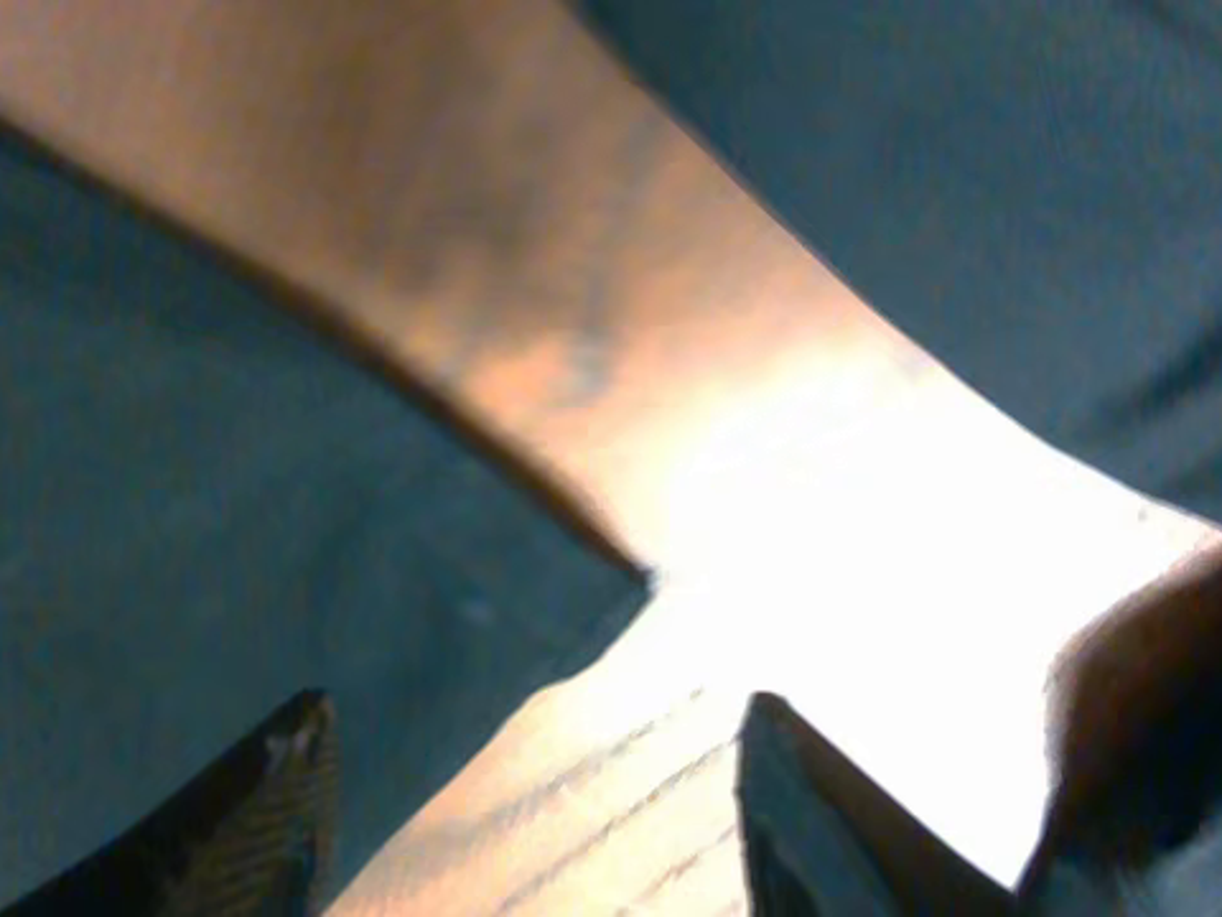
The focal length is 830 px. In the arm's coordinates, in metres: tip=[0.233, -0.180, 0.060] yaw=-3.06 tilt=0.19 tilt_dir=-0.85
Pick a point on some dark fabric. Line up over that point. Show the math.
Dark fabric: at (108, 520)
Where the gripper would land: (583, 529)
Error right in the image ≈ -0.104 m
Error up in the image ≈ -0.005 m
Image right, in the arm's axes = (cos(yaw), sin(yaw)) = (cos(-3.06), sin(-3.06)) = (-0.997, -0.082)
Image up, in the arm's axes = (-sin(yaw), cos(yaw)) = (0.082, -0.997)
Move = error right × image right + error up × image up = -0.104 × (-0.997, -0.082) + (-0.005) × (0.082, -0.997) = (0.103, 0.014) m
Goal = tip + move = (0.233, -0.180) + (0.103, 0.014) = (0.336, -0.166) m
Distance to move = √(0.103² + 0.014²) = 0.104 m
Lined up already (within 0.02 m)? 0.104 ≥ 0.02, so no
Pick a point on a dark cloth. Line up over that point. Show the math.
Dark cloth: at (1065, 169)
Where the gripper would land: (583, 529)
Error right in the image ≈ 0.078 m
Error up in the image ≈ 0.068 m
Image right, in the arm's axes = (cos(yaw), sin(yaw)) = (cos(-3.06), sin(-3.06)) = (-0.997, -0.082)
Image up, in the arm's axes = (-sin(yaw), cos(yaw)) = (0.082, -0.997)
Move = error right × image right + error up × image up = 0.078 × (-0.997, -0.082) + 0.068 × (0.082, -0.997) = (-0.072, -0.074) m
Goal = tip + move = (0.233, -0.180) + (-0.072, -0.074) = (0.161, -0.254) m
Distance to move = √((-0.072)² + (-0.074)²) = 0.103 m
Lined up already (within 0.02 m)? 0.103 ≥ 0.02, so no
